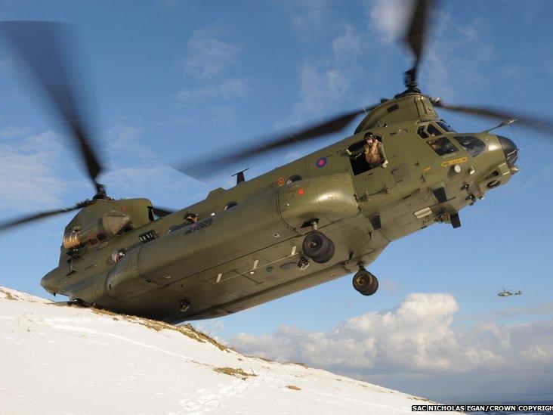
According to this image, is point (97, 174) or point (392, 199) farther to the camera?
point (97, 174)

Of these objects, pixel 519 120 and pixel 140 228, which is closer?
pixel 519 120

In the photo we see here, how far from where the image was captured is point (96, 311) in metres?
14.4

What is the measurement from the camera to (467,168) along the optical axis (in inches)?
483

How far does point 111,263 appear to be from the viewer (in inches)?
682

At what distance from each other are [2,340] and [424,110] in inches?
459

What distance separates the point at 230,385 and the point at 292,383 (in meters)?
2.87

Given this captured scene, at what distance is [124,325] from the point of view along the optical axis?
39.4 ft

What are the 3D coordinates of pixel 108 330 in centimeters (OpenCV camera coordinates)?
(-374, 274, 1076)

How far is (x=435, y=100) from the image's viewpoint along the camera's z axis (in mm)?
14482

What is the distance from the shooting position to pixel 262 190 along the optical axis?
48.9 feet

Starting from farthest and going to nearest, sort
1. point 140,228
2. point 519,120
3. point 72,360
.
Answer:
1. point 140,228
2. point 519,120
3. point 72,360

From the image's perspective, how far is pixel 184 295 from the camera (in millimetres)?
15936

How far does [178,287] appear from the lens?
15.5 m

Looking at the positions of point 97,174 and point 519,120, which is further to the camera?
point 97,174

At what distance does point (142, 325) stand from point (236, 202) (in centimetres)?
475

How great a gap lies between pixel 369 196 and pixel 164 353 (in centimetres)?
643

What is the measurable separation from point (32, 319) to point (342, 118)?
9821 millimetres

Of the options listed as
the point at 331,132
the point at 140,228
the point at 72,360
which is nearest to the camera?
the point at 72,360

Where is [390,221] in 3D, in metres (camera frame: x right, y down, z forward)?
(3.13, 0.39, 13.34)

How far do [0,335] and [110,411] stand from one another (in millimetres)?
3536

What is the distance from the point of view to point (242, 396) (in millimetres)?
7919

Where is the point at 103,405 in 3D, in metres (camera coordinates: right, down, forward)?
(-2.08, 2.38, 5.81)
